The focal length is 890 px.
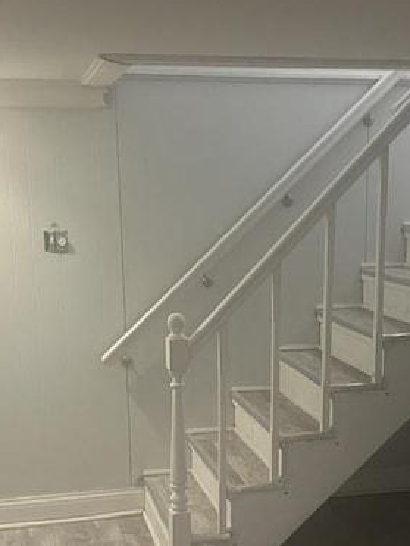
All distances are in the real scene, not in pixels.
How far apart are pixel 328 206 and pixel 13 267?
1361 mm

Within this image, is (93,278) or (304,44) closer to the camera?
(304,44)

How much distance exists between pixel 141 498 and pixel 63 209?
1.31 meters

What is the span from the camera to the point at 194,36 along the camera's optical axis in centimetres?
273

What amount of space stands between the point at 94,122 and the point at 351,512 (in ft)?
6.67

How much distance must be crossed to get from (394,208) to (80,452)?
5.84 ft

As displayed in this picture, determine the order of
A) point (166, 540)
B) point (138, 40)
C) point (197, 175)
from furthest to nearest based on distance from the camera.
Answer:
point (197, 175) > point (166, 540) > point (138, 40)

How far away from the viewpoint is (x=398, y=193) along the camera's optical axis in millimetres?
4064

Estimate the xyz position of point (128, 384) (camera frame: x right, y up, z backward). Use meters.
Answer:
(-0.33, -0.49, -3.89)

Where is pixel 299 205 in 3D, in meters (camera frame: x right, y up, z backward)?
(0.41, 0.29, -3.94)

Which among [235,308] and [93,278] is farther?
[93,278]

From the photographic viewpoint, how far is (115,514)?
3.92 metres

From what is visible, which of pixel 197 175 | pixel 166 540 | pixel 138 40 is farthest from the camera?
pixel 197 175

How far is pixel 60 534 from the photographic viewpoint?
372 cm

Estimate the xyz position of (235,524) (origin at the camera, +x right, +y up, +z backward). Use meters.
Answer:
(0.11, -0.93, -3.22)

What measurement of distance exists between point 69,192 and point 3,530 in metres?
1.47

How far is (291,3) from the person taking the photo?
2.24 meters

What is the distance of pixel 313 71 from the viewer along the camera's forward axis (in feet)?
12.5

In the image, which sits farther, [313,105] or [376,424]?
[313,105]

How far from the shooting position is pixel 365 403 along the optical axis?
3285mm

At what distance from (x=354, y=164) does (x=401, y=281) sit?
0.68 meters

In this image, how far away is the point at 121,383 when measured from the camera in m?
3.88

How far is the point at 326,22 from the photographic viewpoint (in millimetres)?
2501
